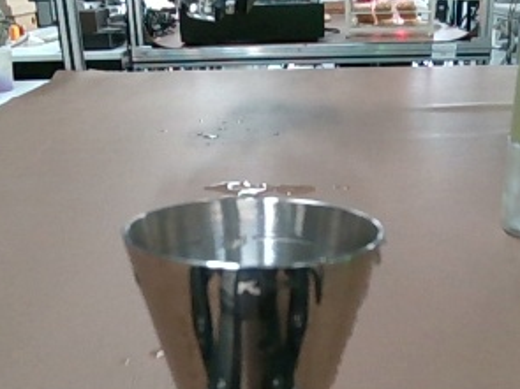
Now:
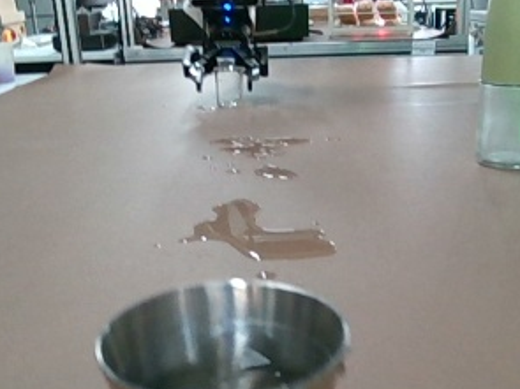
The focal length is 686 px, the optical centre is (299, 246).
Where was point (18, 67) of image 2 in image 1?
[19, 72]
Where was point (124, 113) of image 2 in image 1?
[118, 140]
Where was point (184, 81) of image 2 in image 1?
[189, 95]
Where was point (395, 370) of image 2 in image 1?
out of view
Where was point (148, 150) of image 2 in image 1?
[137, 197]
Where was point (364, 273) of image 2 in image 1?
out of view
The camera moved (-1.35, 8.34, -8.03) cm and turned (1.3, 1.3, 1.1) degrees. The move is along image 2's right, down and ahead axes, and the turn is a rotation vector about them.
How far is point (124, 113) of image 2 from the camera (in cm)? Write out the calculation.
Match in image 1: (118, 140)
Lens distortion: small
Corrected for the turn = (118, 140) rotated by (-1.3, -1.3, -1.1) degrees = (100, 159)
Shift in y = 159 - 113 = 46 px
Pixels from centre = 159 - 246 = -87 px
Depth = (focal length · move down - pixels from centre · move ahead) / shift = (686 · 8.34 - (-87) · (-8.03)) / 46 = (5721.24 - 698.61) / 46 = 5022.63 / 46 = 109.2 cm
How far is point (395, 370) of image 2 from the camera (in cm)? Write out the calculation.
Match in image 1: out of view, so can't triangulate
Estimated depth ≈ 33.9 cm
